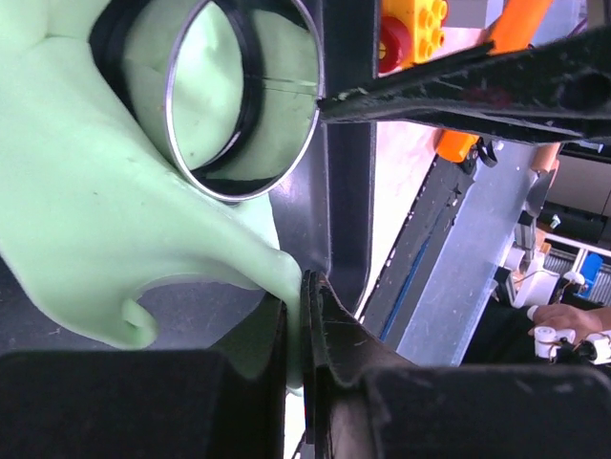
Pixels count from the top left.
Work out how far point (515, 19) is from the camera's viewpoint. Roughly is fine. 36 centimeters.
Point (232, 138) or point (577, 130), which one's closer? Point (577, 130).
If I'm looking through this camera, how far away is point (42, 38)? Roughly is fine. 11 centimeters.
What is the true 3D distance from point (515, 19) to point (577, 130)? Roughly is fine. 30 centimeters.
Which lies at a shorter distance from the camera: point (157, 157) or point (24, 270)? Point (24, 270).
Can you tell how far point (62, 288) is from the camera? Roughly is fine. 10 centimeters.
